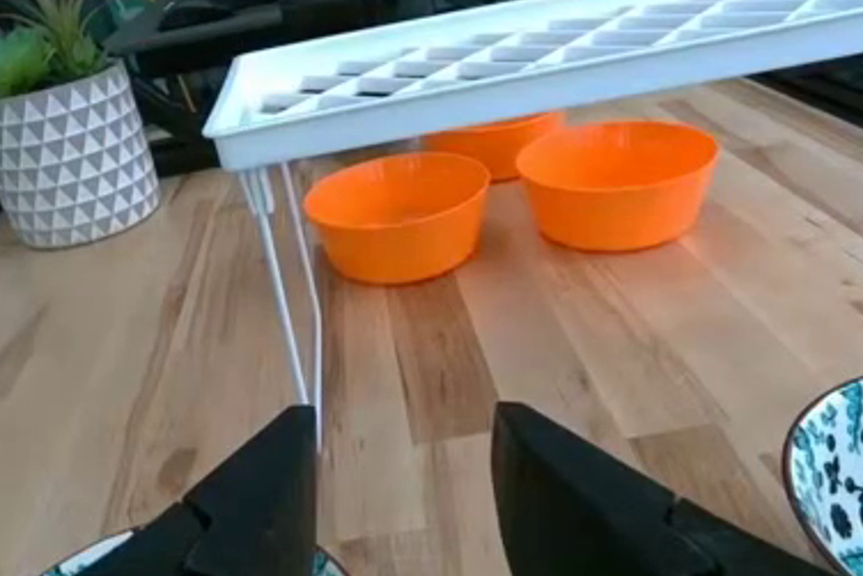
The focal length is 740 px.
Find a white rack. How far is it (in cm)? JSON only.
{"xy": [311, 113], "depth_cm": 25.5}
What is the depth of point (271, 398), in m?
0.38
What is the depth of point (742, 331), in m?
0.36
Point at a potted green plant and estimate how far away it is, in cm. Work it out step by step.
Location: (40, 88)
Endpoints: (9, 34), (104, 235)
Apparent size = √((104 - 9)² + (235 - 34)²) = 222 px
Actual size ≈ 17.4 cm
Distance from the camera = focal length · actual size / apparent size = 740 · 17.4 / 222 = 58.0 cm
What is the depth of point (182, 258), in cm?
56.2
